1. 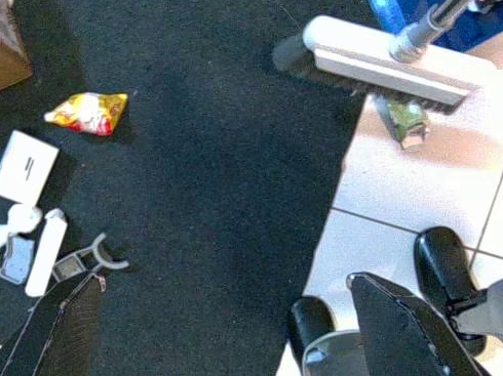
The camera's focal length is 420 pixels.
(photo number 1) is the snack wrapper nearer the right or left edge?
left
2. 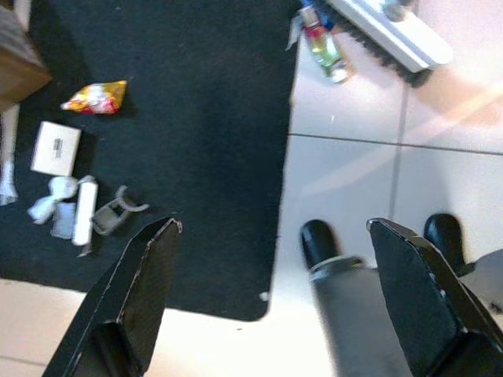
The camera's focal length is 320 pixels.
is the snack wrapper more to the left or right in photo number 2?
left
